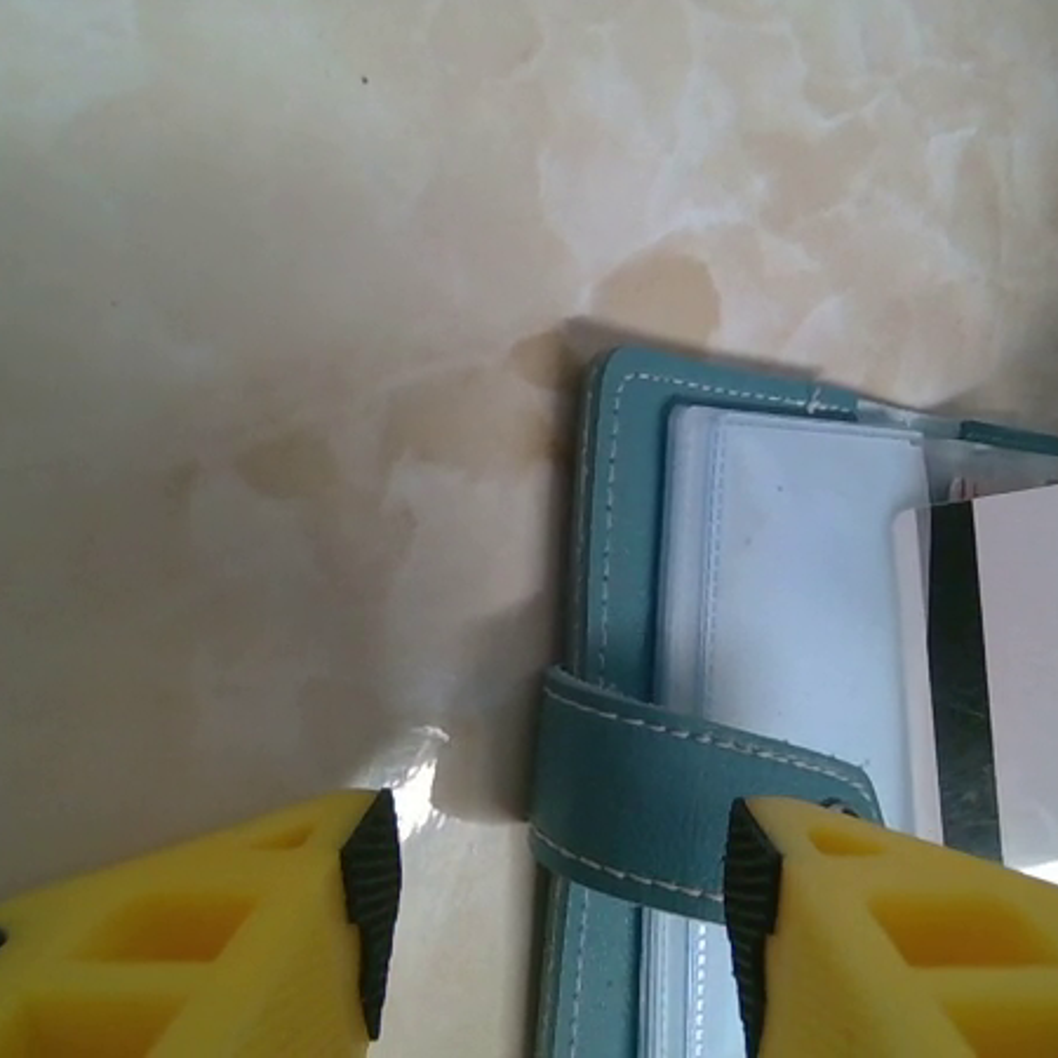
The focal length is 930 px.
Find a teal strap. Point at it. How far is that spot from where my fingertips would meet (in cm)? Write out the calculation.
Where the fingertips would meet: pixel (563, 839), depth ≈ 9.4 cm
Teal strap: pixel (635, 781), depth ≈ 10.4 cm
Ahead = object depth - fingertip depth = 10.4 - 9.4 = 1.0 cm
Right of the fingertips ≈ 0.8 cm
Down from the fingertips ≈ -0.3 cm
Distance = √(ahead² + right² + down²) = √(1.0² + 0.8² + (-0.3)²) = 1.3 cm
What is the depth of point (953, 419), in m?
0.181
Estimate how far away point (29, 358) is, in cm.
7.8
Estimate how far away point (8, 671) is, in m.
0.078
